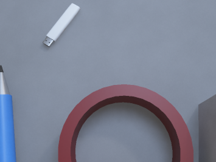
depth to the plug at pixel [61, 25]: 0.222 metres
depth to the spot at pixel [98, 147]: 0.196 metres
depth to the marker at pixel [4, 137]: 0.185 metres
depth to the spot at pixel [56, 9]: 0.233 metres
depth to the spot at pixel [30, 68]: 0.216 metres
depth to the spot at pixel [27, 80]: 0.213 metres
